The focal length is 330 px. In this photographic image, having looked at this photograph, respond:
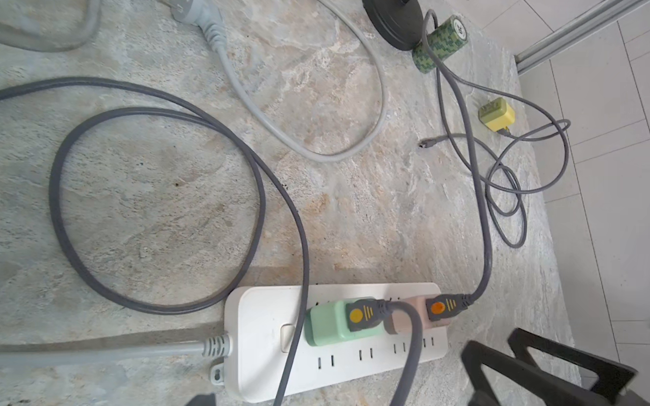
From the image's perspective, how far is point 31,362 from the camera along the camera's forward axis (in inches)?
7.10

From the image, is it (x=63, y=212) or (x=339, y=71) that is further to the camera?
(x=339, y=71)

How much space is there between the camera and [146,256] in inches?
8.84

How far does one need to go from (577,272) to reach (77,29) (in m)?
0.813

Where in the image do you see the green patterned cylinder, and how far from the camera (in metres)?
[441, 42], 0.440 metres

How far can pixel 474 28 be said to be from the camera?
0.629m

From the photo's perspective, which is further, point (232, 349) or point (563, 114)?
point (563, 114)

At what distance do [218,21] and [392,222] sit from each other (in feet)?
0.802

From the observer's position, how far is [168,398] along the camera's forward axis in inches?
8.26

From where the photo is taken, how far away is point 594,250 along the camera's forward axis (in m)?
0.607

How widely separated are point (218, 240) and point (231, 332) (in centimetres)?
6.6

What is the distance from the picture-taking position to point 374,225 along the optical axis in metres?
0.348

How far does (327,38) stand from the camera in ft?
1.248

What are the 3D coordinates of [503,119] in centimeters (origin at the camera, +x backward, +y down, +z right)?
(-53.7, -12.8, 29.7)

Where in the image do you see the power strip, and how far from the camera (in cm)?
[255,316], 22.7 cm

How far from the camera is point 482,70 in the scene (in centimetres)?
60.7

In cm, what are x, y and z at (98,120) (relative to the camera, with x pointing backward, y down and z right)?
(-22.8, -5.1, -14.9)

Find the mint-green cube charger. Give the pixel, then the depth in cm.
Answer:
(325, 329), 22.3 cm

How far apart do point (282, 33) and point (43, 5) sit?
0.606ft

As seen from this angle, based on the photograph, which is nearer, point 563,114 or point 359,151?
point 359,151

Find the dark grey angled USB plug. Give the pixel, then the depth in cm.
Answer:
[363,314], 21.7 cm
